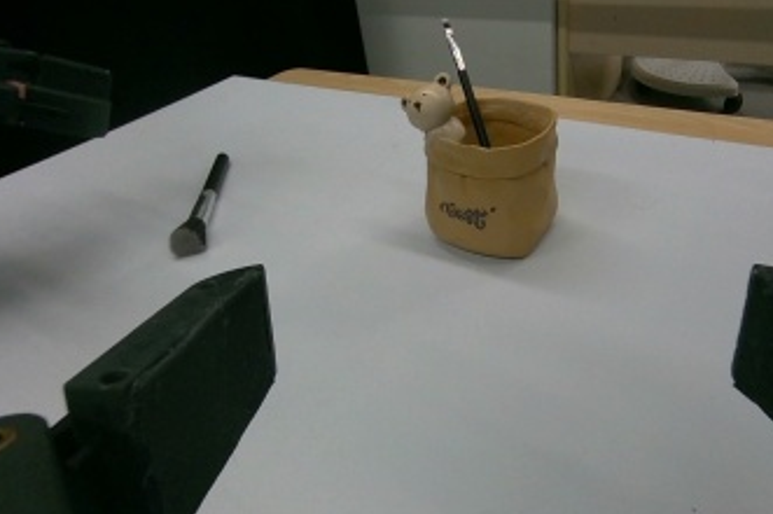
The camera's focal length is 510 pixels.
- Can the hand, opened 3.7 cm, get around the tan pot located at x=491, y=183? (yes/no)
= no
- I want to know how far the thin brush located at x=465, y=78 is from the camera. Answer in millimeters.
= 317
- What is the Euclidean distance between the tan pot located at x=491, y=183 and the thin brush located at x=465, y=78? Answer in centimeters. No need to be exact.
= 8
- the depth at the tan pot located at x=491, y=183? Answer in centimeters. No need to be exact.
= 28
